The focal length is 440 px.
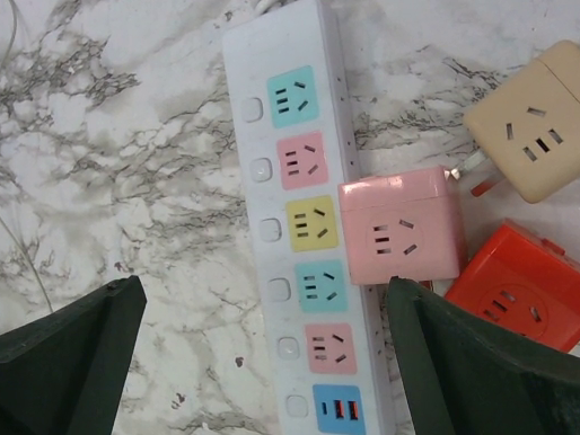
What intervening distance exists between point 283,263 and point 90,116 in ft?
0.836

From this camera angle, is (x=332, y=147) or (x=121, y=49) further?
(x=121, y=49)

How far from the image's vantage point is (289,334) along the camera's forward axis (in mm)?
305

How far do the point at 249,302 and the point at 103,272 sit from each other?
0.554 feet

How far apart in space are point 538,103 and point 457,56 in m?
0.082

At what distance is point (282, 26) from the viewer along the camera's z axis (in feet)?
0.954

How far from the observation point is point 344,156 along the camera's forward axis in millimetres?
282

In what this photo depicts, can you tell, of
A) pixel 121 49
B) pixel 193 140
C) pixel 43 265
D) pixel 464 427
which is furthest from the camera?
pixel 43 265

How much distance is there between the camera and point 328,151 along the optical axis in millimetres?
283

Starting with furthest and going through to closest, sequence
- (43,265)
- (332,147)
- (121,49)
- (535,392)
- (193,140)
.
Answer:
(43,265) > (121,49) > (193,140) > (332,147) > (535,392)

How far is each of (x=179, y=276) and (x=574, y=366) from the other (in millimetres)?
345

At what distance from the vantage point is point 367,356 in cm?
28.1

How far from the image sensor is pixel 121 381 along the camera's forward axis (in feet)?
0.409

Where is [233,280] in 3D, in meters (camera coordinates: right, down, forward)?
(-0.047, 0.051, 0.360)

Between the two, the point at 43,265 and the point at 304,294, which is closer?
the point at 304,294

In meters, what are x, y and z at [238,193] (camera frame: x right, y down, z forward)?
(-0.041, -0.019, 0.352)

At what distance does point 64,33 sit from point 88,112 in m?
0.084

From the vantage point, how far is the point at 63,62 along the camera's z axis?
1.418ft

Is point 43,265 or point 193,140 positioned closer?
point 193,140

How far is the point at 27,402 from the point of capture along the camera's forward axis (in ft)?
0.267

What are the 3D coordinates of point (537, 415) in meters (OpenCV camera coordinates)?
(0.034, 0.027, 0.061)

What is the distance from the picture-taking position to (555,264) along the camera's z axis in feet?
0.677

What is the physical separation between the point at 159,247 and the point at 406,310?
307 mm
